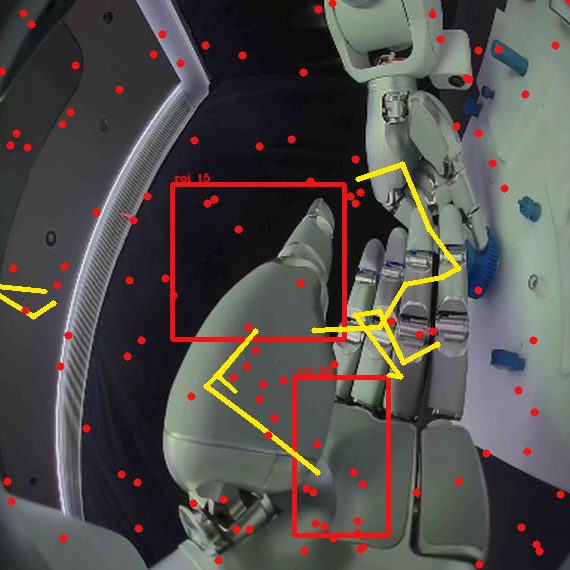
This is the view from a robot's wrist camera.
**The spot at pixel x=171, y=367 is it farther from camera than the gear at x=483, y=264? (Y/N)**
Y

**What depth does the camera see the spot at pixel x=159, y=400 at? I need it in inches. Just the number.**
28.8

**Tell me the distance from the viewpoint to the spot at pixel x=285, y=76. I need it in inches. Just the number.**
38.3

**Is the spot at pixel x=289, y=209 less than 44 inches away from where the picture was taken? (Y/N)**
Y

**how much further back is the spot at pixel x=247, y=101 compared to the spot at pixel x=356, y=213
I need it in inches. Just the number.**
15.9

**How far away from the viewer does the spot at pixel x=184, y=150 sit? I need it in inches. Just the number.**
44.4

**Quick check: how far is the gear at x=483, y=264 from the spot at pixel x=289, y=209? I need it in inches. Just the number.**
25.6

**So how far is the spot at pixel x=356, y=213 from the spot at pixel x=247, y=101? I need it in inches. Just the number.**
36.8

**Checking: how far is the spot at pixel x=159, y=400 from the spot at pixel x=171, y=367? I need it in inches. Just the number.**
5.6

